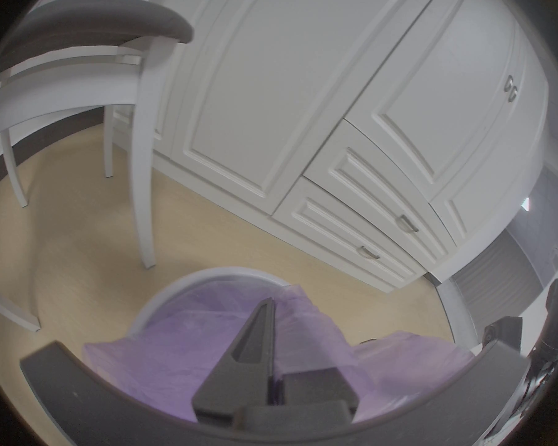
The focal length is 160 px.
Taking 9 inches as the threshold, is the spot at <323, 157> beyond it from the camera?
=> yep
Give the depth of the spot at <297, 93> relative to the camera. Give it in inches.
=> It's 12.0 inches away.
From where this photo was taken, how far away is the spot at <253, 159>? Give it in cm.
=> That's 42.6 centimeters.
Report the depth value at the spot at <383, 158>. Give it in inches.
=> About 14.2 inches.
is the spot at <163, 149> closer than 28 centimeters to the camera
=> nope
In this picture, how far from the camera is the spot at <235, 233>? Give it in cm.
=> Depth: 52.0 centimeters.
